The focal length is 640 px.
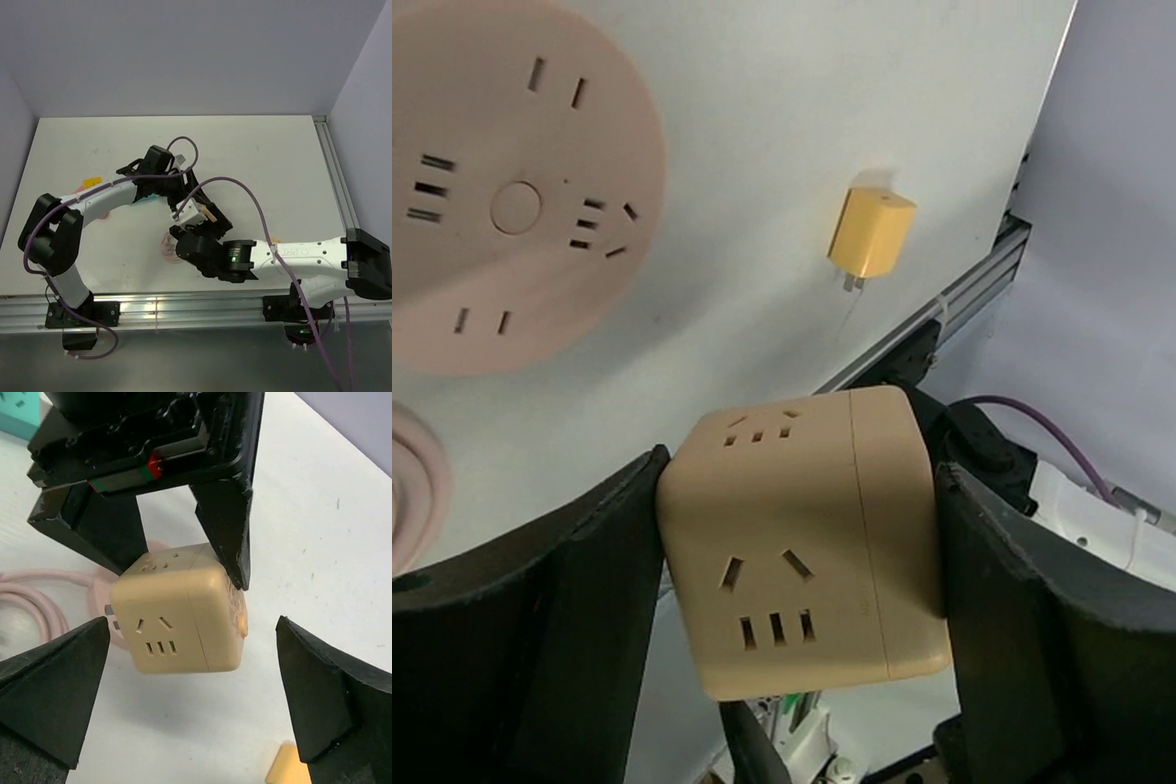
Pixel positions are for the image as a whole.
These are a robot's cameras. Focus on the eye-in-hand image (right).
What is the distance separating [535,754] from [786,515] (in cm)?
5.9

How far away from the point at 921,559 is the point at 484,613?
0.084 metres

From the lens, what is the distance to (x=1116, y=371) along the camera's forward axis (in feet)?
2.228

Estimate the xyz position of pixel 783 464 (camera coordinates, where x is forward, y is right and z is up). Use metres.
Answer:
(0.129, 0.000, -0.015)

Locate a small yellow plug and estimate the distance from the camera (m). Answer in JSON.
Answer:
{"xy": [869, 234], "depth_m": 0.346}

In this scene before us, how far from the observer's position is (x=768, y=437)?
0.465 ft

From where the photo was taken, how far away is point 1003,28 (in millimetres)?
389

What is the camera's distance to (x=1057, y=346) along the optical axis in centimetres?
71.6

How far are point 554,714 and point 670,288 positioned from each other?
21.2 cm

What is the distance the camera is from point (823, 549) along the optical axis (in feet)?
0.419

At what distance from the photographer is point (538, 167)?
169 mm

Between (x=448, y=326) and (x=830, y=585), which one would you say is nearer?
(x=830, y=585)

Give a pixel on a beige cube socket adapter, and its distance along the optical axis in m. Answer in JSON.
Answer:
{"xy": [804, 549], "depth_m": 0.128}

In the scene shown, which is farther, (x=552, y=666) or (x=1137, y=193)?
(x=1137, y=193)

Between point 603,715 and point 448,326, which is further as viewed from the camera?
point 448,326

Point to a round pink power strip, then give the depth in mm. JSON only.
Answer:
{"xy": [484, 180], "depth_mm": 161}

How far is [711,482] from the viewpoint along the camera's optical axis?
13.0cm

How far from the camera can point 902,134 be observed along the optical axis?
0.361m

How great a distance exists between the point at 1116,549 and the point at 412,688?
1.461 ft

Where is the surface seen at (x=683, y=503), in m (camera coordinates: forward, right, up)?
(0.129, -0.020, -0.022)
